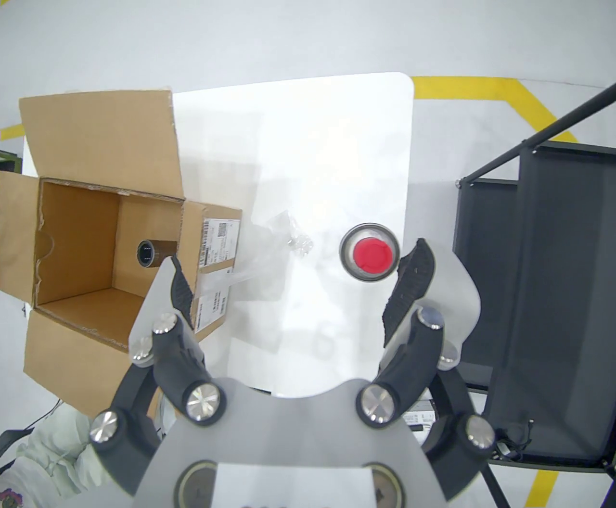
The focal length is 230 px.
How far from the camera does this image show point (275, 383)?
1.487 feet

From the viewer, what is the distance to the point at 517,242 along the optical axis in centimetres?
52.3

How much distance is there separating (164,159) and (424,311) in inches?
11.75

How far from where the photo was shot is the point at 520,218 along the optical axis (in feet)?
1.71

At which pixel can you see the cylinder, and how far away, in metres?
(147, 253), 0.406 metres

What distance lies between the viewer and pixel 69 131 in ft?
0.94

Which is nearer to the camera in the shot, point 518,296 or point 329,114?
point 329,114

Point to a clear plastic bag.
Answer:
(285, 233)

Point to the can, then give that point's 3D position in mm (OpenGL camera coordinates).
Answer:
[368,257], at (62, -10, -207)

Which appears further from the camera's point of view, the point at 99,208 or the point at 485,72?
the point at 485,72

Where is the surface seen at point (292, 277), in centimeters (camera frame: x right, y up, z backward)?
(-1.5, -5.9, -43.1)

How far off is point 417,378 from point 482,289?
1.04 meters

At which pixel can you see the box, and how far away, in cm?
[96, 139], 27.5 cm

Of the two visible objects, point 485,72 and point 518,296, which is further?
point 485,72

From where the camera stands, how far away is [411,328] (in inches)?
2.95

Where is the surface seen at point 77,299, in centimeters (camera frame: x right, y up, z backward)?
(-43.8, -10.6, -43.0)

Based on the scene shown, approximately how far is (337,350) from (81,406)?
42.2 centimetres

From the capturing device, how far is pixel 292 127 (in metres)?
0.42

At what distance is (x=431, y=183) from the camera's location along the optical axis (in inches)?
37.37

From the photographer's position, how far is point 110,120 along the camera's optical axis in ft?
0.85

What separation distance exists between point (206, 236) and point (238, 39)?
4.300 ft
